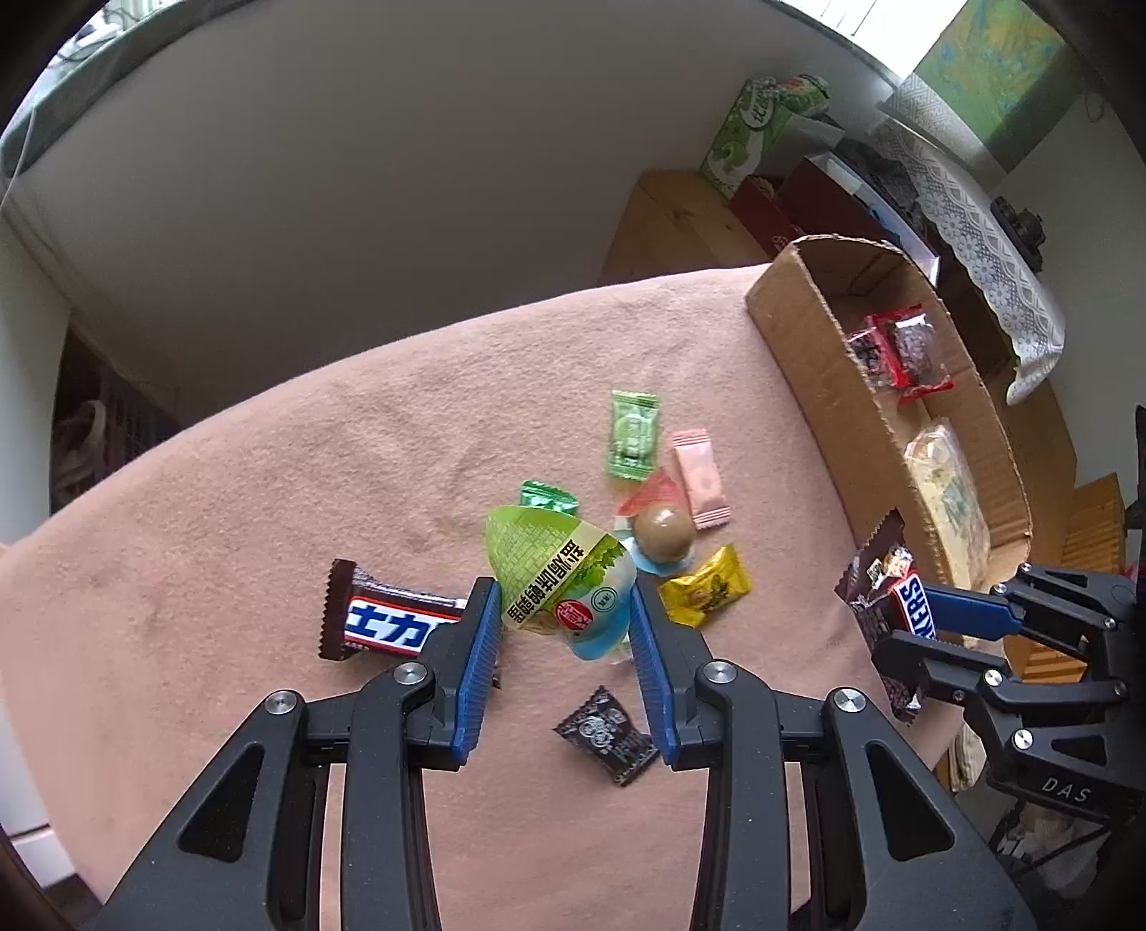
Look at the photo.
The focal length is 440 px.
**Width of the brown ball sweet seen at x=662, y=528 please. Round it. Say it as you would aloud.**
Three centimetres

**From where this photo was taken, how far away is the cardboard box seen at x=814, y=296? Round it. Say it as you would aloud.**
Nineteen centimetres

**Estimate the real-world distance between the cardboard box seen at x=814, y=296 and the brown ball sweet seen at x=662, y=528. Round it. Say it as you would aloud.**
Fifteen centimetres

